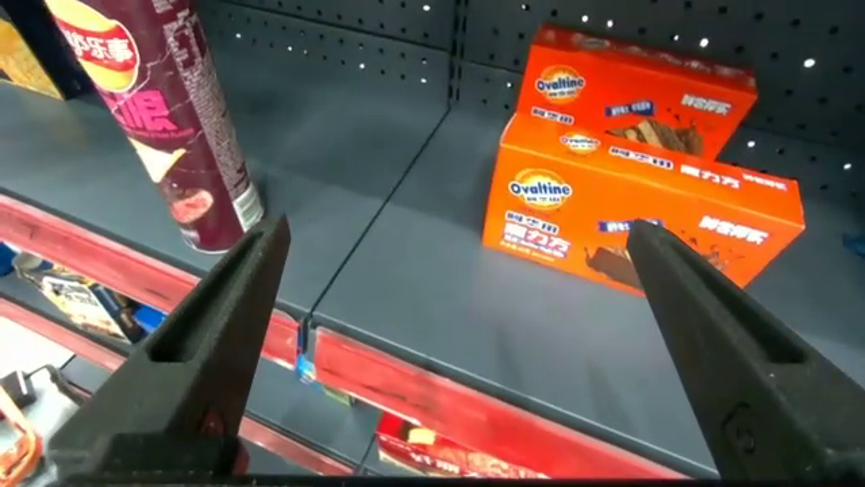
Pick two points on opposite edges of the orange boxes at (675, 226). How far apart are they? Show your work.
Real size ~ 17.3 cm
Edges: (493, 180), (776, 252)
Size in pixels = sqrt((776 - 493)**2 + (252 - 180)**2) = 292 px
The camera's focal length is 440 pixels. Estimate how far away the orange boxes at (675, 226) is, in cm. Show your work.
Depth = focal length * real size / size in pixels = 440 * 17.3 / 292 = 26.1 cm
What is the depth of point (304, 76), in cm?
49.9
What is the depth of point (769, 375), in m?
0.075
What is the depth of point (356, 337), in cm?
30.0
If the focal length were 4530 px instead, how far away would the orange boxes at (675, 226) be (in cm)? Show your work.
Depth = focal length * real size / size in pixels = 4530 * 17.3 / 292 = 268.4 cm
